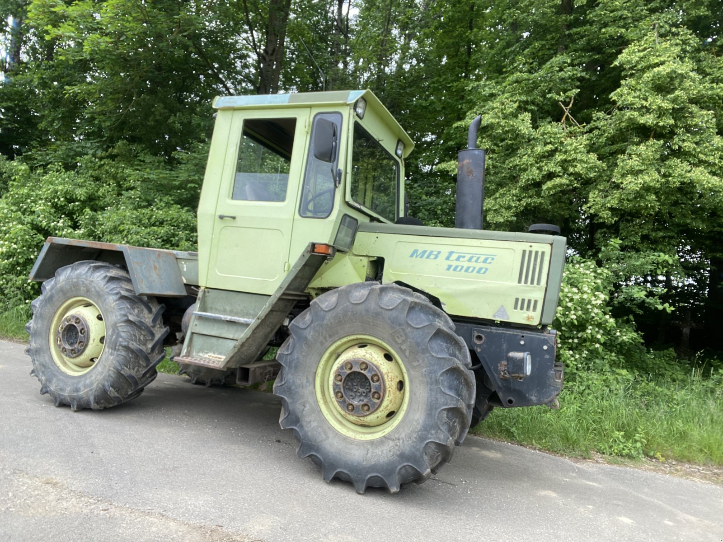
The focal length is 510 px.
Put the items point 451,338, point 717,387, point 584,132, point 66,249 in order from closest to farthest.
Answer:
1. point 451,338
2. point 66,249
3. point 717,387
4. point 584,132

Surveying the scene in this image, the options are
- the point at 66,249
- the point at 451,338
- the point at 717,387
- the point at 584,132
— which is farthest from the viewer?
the point at 584,132

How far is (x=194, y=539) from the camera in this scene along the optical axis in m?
2.43

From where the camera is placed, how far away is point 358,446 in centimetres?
320

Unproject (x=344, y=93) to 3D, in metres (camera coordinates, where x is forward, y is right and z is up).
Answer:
(3.76, -0.13, 1.31)

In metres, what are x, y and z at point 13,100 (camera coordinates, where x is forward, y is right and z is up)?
(13.29, -9.07, 4.46)

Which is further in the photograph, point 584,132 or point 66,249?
point 584,132

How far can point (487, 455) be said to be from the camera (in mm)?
4219

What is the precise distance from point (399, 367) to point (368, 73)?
10.5m

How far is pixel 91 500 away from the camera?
107 inches

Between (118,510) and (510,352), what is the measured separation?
2484mm

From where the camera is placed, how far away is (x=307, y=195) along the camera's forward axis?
381cm

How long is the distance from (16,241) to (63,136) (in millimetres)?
4671

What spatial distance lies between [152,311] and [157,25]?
23.2ft

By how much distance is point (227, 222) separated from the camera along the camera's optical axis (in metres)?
4.06

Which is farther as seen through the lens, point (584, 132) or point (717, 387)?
point (584, 132)

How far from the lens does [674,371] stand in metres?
7.56

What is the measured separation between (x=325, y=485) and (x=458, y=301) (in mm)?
1503

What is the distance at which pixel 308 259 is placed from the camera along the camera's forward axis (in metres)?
3.53

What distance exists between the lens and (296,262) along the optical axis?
11.8 ft

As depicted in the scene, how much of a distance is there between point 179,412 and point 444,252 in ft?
9.21

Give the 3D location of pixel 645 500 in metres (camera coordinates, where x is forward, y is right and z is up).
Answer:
(3.54, 1.97, -1.60)

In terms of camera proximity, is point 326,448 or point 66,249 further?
point 66,249
